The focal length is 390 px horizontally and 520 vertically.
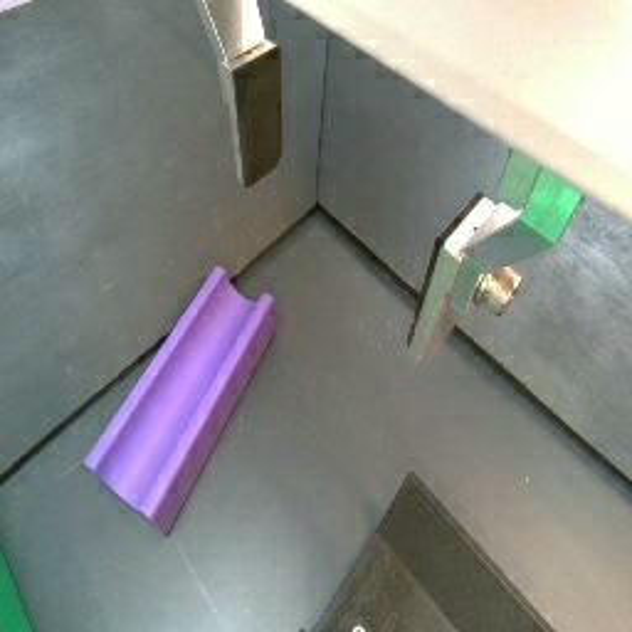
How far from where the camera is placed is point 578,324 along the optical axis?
0.956 ft

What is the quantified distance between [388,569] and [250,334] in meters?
0.158

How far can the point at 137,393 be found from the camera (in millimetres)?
277

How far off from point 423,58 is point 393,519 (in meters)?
0.230

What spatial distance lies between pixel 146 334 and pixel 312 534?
181 millimetres

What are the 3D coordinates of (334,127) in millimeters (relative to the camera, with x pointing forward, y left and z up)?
(398, -27, 148)

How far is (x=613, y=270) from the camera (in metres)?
0.281

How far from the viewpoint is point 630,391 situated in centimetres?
27.5

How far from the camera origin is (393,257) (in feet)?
1.199

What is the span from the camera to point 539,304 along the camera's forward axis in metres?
0.304

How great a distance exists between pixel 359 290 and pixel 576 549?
0.723 feet

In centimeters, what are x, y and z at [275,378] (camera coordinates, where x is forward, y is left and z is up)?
(32.3, 2.8, -3.8)

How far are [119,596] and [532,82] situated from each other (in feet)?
0.966

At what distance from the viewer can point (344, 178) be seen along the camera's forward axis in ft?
1.288

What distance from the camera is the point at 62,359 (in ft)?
0.961

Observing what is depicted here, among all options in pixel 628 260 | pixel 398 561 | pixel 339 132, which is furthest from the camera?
pixel 339 132

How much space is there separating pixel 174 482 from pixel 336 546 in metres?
0.114

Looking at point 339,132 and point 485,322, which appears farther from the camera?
point 339,132

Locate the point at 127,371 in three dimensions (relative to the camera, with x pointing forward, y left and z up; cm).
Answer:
(32.3, 15.2, -3.3)

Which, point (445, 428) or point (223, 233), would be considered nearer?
point (445, 428)

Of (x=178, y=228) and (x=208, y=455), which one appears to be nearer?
(x=208, y=455)

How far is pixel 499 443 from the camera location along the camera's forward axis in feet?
0.977

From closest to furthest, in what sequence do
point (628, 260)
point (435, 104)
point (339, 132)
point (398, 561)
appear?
1. point (398, 561)
2. point (628, 260)
3. point (435, 104)
4. point (339, 132)
